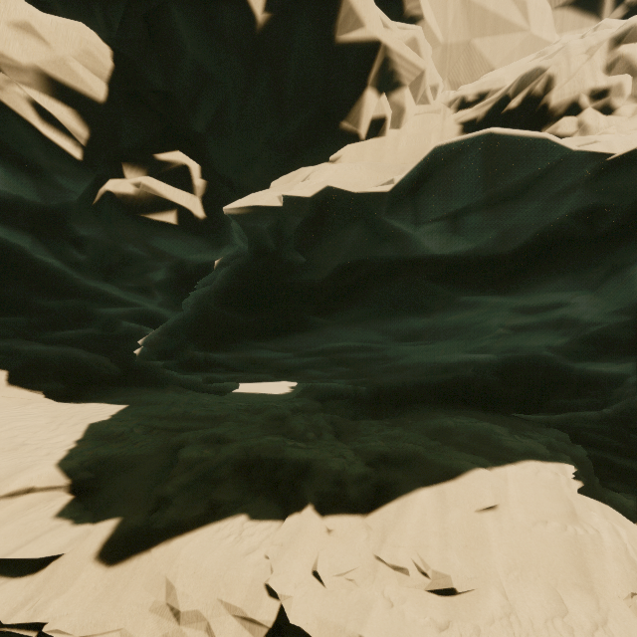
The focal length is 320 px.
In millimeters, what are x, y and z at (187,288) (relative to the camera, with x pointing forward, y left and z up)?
(12523, 5146, 1194)

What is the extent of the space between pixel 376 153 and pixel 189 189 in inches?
218

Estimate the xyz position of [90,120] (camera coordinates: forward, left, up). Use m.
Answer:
(8.92, 6.40, 5.53)

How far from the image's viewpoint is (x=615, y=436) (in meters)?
14.1

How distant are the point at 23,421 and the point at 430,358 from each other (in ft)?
42.9

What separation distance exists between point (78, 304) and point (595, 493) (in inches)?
796

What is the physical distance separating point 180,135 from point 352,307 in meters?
7.73

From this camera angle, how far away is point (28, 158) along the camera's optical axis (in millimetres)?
9062

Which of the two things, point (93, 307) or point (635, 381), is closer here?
point (635, 381)

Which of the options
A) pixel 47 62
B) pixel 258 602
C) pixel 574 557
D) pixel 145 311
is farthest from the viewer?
pixel 145 311

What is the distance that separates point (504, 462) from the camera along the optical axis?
734 cm

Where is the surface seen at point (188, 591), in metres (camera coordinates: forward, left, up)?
(4.91, 2.00, -4.22)

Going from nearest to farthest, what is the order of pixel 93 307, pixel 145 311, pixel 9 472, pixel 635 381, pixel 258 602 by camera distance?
pixel 258 602 → pixel 9 472 → pixel 635 381 → pixel 93 307 → pixel 145 311

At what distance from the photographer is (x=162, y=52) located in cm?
904

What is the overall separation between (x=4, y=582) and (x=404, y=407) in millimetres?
12200

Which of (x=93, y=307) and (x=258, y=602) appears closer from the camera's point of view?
(x=258, y=602)

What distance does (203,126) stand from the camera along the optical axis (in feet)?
33.3

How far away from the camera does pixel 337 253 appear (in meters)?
5.05

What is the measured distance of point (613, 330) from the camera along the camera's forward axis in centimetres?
810

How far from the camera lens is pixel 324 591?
4.79m

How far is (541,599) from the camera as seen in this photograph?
4508 millimetres

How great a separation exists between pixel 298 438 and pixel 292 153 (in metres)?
8.67

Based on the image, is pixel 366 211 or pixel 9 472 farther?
pixel 9 472
